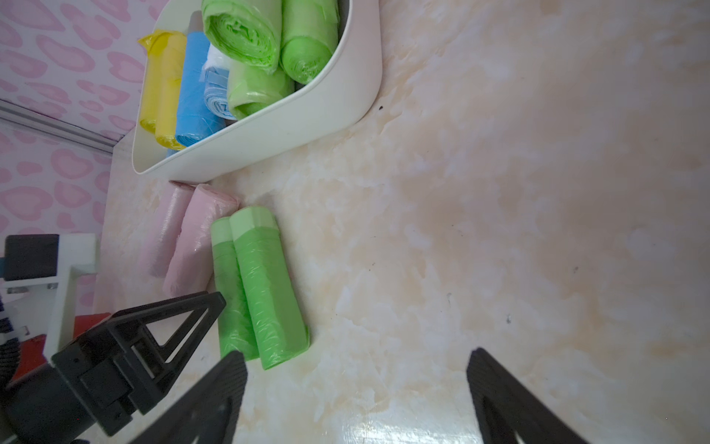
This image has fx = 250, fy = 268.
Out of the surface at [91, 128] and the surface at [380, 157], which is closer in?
The surface at [380, 157]
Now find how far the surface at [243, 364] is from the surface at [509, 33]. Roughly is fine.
0.27 m
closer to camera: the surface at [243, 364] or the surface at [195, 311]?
The surface at [243, 364]
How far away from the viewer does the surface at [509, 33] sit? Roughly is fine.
0.19 m
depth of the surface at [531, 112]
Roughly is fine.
0.18 m
